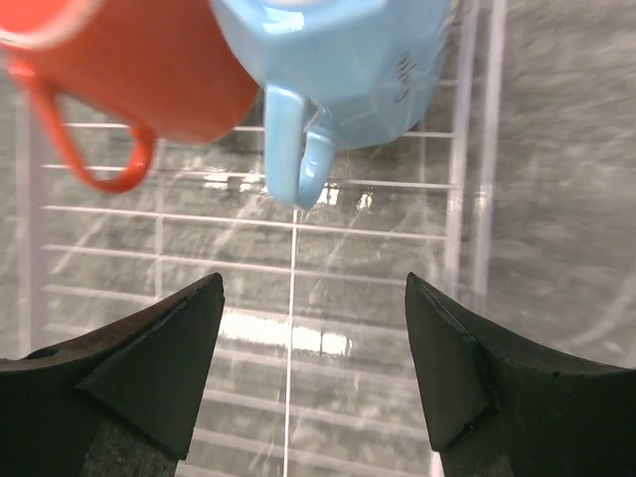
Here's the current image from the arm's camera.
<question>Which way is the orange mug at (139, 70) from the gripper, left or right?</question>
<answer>Left</answer>
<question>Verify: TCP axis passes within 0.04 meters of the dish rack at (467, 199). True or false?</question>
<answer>False</answer>
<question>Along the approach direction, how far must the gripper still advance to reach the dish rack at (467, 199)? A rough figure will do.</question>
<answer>4 inches</answer>
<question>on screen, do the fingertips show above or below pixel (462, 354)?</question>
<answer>Above</answer>
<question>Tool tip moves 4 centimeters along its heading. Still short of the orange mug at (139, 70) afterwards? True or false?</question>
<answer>True</answer>
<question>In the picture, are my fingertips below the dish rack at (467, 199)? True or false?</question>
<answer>True</answer>
